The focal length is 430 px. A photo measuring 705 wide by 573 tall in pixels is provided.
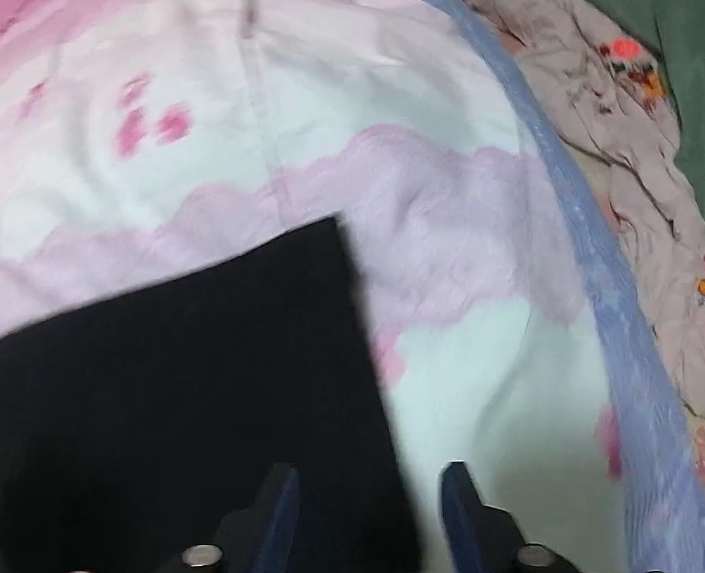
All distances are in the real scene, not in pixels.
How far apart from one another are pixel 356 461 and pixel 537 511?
0.087 metres

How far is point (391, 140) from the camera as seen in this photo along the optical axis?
0.226 meters

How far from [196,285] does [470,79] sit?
228mm

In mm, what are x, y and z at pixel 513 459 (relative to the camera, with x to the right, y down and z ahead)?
(70, 73, 166)

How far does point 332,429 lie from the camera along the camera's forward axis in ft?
0.642

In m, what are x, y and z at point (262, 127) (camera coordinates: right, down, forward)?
(-0.055, -0.099, 0.251)

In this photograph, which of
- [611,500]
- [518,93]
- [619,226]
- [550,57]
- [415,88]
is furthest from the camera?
[550,57]

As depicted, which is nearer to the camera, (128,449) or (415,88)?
(128,449)

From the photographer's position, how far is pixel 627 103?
0.793 m

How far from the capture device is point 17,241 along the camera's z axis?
0.915 feet

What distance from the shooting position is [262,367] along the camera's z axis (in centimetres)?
21.8

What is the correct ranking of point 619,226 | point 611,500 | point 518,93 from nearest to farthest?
1. point 611,500
2. point 518,93
3. point 619,226

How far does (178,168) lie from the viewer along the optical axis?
0.878 ft

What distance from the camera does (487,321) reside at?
188 millimetres

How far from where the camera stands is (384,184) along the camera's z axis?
0.732 feet

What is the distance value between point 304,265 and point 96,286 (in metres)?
0.152

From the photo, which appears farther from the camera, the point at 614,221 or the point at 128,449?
the point at 614,221

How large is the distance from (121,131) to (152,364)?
19.2 centimetres

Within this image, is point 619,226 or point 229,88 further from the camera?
point 619,226

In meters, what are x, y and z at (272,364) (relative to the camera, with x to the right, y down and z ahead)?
(-0.041, 0.039, 0.218)

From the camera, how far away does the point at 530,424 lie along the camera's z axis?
6.68 inches

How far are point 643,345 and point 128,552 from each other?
342 millimetres

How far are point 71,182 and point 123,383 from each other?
0.602ft
